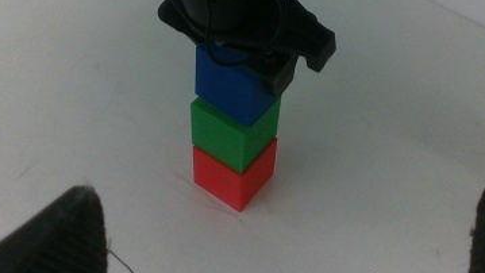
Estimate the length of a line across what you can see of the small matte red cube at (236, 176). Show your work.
Real span ≈ 6.6 cm
Endpoints: (194, 181), (272, 173)
Apparent span = √((272 − 194)² + (181 − 173)²) = 78 px
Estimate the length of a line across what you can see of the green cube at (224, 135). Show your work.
Real span ≈ 6.5 cm
Endpoints: (192, 135), (274, 135)
Apparent span = 274 − 192 = 82 px
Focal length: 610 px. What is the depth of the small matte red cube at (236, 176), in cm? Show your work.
Distance from the camera = focal length × real span ÷ apparent span = 610 × 6.6 ÷ 78 = 51.6 cm
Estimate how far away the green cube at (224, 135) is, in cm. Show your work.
Distance from the camera = focal length × real span ÷ apparent span = 610 × 6.5 ÷ 82 = 48.4 cm
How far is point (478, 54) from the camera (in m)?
0.667
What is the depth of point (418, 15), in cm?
70.8
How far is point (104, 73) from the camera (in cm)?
60.6
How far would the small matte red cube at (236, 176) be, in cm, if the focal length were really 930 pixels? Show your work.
Distance from the camera = focal length × real span ÷ apparent span = 930 × 6.6 ÷ 78 = 78.7 cm
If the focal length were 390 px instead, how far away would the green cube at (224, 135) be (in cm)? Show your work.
Distance from the camera = focal length × real span ÷ apparent span = 390 × 6.5 ÷ 82 = 30.9 cm
